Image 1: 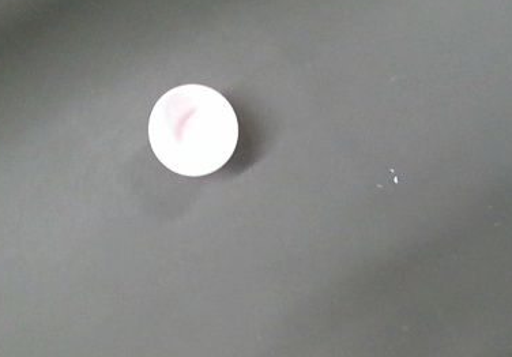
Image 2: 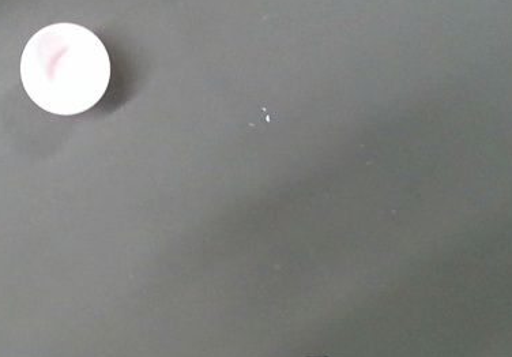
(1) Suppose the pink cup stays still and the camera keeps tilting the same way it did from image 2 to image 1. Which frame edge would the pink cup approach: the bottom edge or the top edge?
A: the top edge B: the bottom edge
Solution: B: the bottom edge
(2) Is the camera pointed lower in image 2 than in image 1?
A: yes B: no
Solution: A: yes
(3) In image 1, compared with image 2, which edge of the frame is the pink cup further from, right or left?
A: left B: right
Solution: A: left
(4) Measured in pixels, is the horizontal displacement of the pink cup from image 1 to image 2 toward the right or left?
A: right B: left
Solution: B: left
